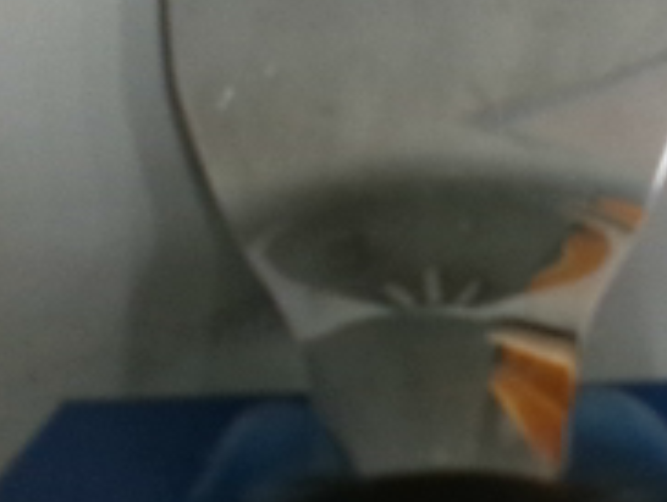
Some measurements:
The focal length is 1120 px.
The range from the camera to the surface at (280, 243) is 0.085 m.
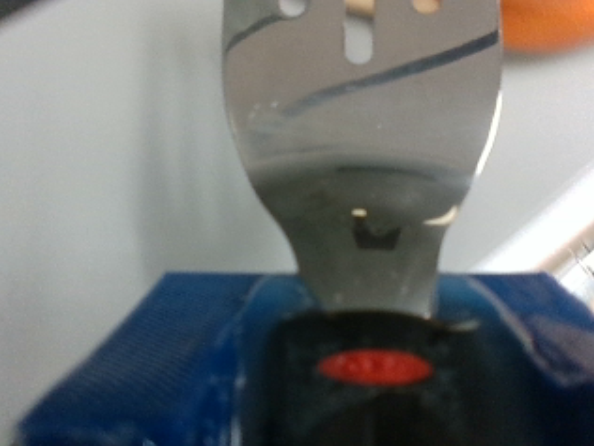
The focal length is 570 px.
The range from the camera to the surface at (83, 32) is 0.197 m.
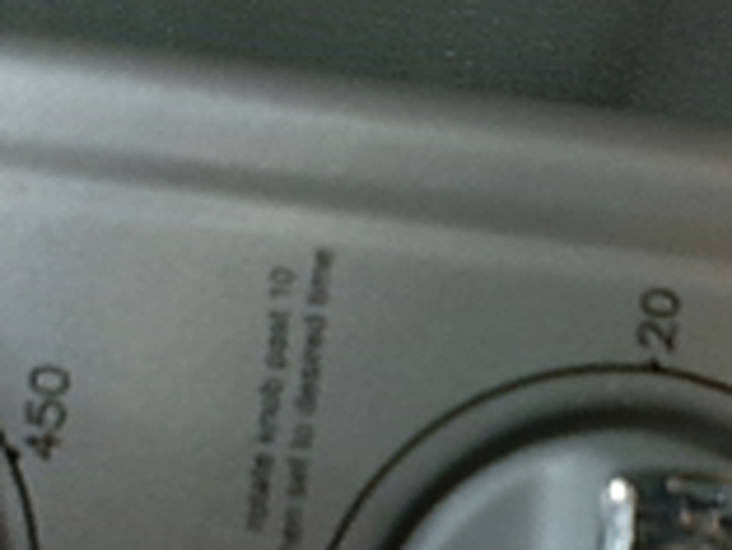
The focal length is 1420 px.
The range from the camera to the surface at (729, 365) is 0.097 m.
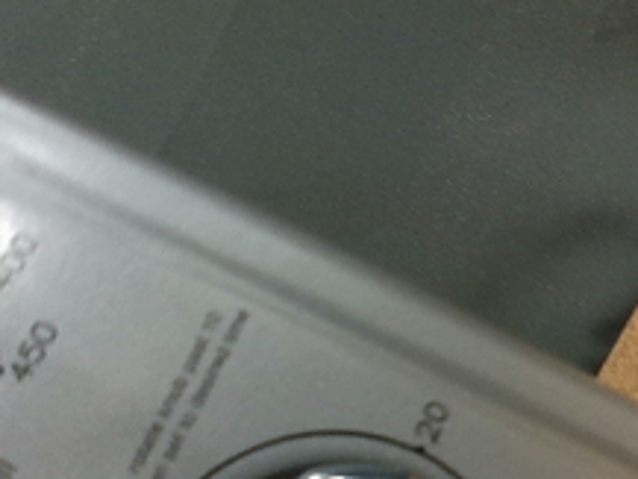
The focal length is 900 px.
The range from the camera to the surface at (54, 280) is 0.096 m.
